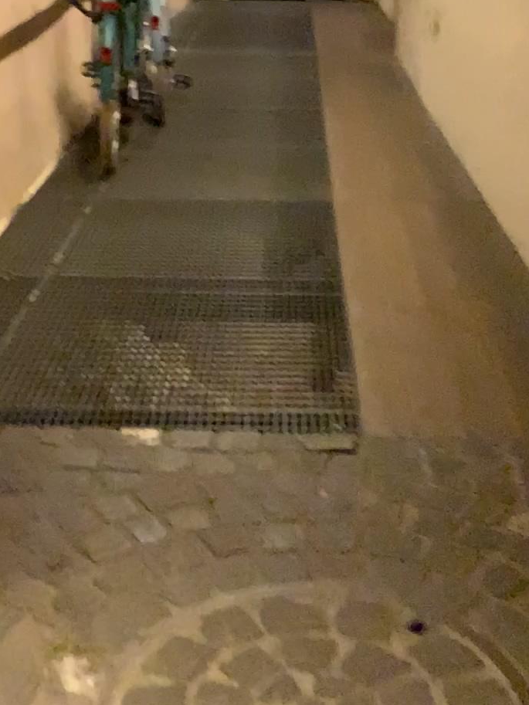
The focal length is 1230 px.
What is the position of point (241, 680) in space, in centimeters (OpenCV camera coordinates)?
(-4, 51, 199)

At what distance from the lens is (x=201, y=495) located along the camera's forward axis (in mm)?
2564

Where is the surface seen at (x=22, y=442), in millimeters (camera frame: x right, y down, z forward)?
(-538, 199, 2756)

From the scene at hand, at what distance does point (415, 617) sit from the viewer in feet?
7.06

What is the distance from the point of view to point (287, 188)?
4926mm

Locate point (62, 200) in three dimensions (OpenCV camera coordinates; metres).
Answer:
(-0.79, -0.59, 4.75)

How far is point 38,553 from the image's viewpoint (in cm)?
234

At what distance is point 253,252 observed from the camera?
413 centimetres

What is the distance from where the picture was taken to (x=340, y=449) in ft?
9.09

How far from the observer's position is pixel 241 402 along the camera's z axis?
300 centimetres

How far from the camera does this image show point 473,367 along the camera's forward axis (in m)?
3.20

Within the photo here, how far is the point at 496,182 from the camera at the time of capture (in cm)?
462
